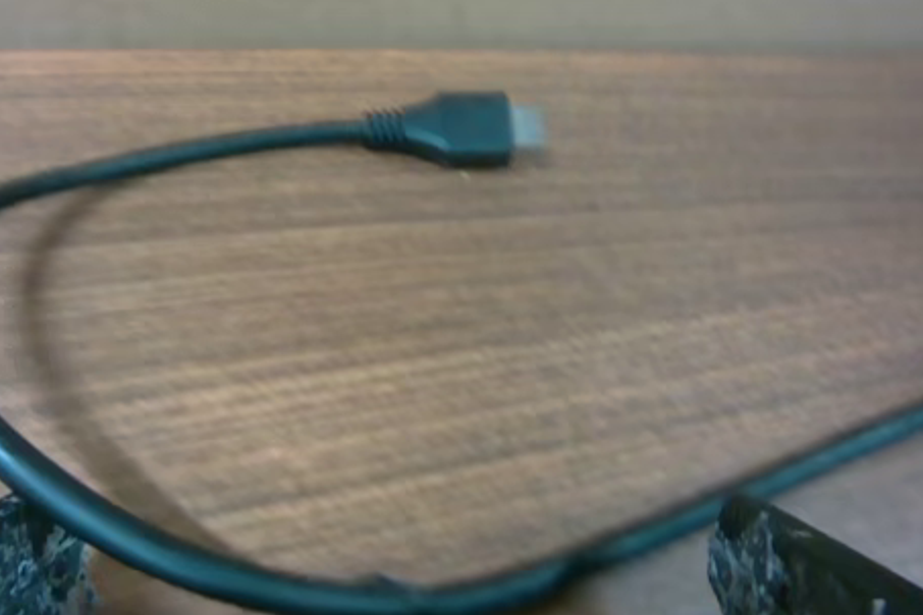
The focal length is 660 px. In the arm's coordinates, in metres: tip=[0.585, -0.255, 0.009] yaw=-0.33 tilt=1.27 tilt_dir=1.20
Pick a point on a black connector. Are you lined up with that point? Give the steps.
Black connector: at (461, 131)
Where the gripper would land if lowered straight down: (385, 574)
Offset right in the picture ≈ 0.017 m
Offset up in the picture ≈ 0.122 m
Picture right, in the arm's axes = (cos(yaw), sin(yaw)) = (cos(-0.33), sin(-0.33)) = (0.946, -0.324)
Picture up, in the arm's axes = (-sin(yaw), cos(yaw)) = (0.324, 0.946)
Move = offset right · picture right + offset up · picture up = 0.017 · (0.946, -0.324) + 0.122 · (0.324, 0.946) = (0.056, 0.110) m
Target = tip + move = (0.585, -0.255) + (0.056, 0.110) = (0.641, -0.145) m
Distance to move = √(0.056² + 0.110²) = 0.123 m
Lined up (within 0.02 m)? 0.123 ≥ 0.02, so no
